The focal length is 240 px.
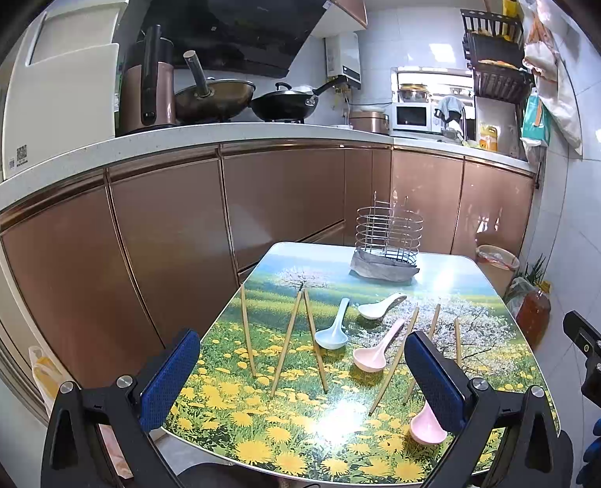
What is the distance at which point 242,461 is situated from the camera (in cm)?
17.5

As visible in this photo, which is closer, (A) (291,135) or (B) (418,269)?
(B) (418,269)

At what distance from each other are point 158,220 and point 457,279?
2.223 feet

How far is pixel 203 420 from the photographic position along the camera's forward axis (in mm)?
220

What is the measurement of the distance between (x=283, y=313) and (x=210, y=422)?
9.23 inches

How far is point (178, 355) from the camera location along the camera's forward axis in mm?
84

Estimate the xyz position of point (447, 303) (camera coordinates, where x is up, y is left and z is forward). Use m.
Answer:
(-0.116, -0.297, 0.412)

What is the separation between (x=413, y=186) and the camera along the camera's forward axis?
1.318m

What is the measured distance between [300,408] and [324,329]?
15.0cm

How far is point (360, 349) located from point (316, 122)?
5.349ft

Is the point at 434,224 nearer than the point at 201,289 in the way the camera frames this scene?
No

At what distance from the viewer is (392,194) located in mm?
1430

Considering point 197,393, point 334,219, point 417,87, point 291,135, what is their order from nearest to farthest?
point 197,393 → point 291,135 → point 334,219 → point 417,87

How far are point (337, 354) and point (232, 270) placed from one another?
0.380 meters

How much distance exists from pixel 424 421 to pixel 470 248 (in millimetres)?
1322

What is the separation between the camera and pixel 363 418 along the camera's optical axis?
225 millimetres

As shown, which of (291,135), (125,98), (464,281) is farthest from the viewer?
(291,135)

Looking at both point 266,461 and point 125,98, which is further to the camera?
point 125,98

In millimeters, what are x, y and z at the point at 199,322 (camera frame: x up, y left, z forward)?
(-198, 258, 555)

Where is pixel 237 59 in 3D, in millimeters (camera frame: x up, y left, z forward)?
(913, 305, 895)

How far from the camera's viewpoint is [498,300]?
396 mm

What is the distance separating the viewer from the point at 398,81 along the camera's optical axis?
159.1 cm

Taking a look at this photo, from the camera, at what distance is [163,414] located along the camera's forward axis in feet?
0.207
